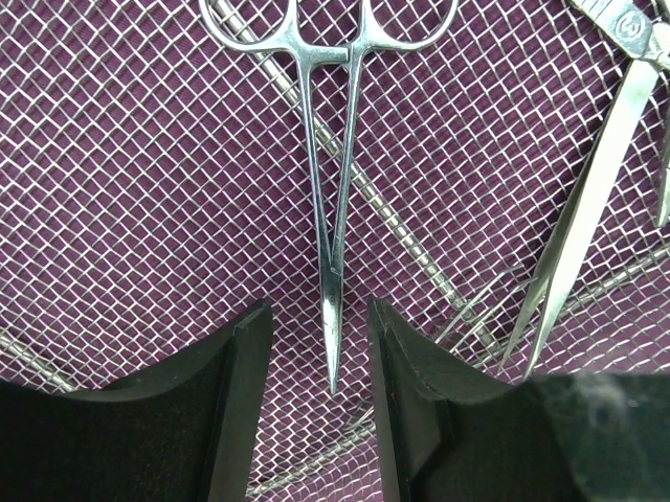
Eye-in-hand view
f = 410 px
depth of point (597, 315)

About 163 mm

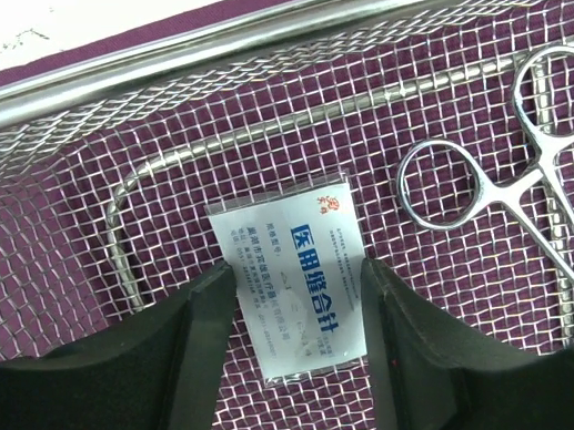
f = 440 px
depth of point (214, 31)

About 76 mm

